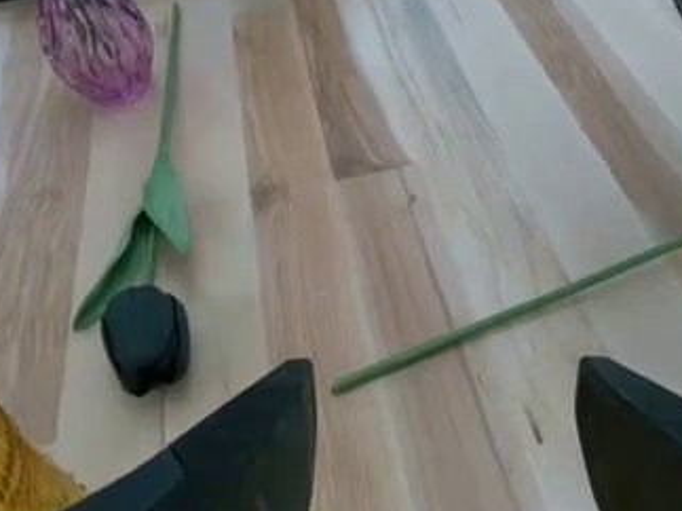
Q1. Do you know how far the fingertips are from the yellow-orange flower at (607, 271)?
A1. roughly 0.201 m

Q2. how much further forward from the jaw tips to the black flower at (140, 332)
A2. roughly 0.144 m

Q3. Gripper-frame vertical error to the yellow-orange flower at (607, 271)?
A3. down 0.044 m

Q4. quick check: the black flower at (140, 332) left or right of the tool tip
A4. left

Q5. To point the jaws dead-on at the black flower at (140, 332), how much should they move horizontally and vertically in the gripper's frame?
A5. left 0.105 m; down 0.058 m

